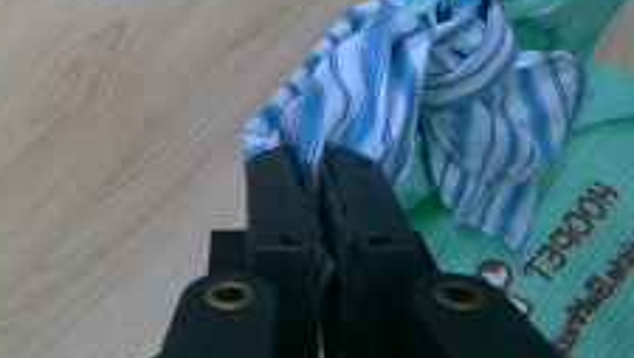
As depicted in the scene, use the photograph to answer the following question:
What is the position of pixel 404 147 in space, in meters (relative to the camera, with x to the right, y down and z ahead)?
(0.015, -0.005, 0.107)

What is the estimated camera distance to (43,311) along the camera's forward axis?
21.3cm

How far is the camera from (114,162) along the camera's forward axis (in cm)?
23.4

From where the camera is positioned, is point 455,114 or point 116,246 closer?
point 455,114

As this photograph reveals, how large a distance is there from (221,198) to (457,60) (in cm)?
13.3

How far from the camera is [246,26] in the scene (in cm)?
25.7

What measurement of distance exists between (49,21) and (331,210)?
220 millimetres

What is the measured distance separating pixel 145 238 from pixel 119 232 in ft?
0.034

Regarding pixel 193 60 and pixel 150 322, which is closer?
pixel 150 322

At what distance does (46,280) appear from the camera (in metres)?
0.217

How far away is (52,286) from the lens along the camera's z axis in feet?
0.711

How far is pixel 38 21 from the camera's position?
25.9 centimetres

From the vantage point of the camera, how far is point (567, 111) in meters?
0.136

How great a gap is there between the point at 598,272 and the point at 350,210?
16.0 cm

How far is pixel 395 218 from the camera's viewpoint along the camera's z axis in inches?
3.24

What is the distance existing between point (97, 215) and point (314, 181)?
5.96 inches

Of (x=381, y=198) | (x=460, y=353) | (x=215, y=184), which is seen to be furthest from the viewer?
(x=215, y=184)

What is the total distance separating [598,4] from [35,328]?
7.93 inches

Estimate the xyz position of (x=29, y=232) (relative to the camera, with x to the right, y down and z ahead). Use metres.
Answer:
(-0.110, 0.021, 0.224)

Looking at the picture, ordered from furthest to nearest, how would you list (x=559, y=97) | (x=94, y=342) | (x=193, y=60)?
(x=193, y=60) > (x=94, y=342) > (x=559, y=97)

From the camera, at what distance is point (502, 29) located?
0.111 metres

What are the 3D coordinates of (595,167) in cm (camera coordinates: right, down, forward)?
(9.5, -0.4, 22.4)

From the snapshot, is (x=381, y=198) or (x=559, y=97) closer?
(x=381, y=198)
